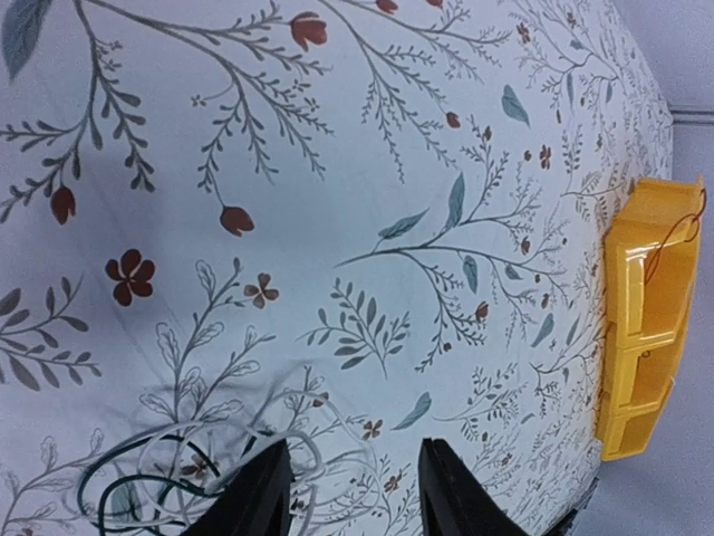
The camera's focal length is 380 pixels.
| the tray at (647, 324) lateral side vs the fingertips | Right |
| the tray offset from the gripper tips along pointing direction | 0.187 m |
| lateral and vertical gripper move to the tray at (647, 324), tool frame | Right by 0.298 m; down by 0.101 m |
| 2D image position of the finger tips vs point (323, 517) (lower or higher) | Higher |
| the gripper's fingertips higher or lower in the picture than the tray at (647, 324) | Lower |
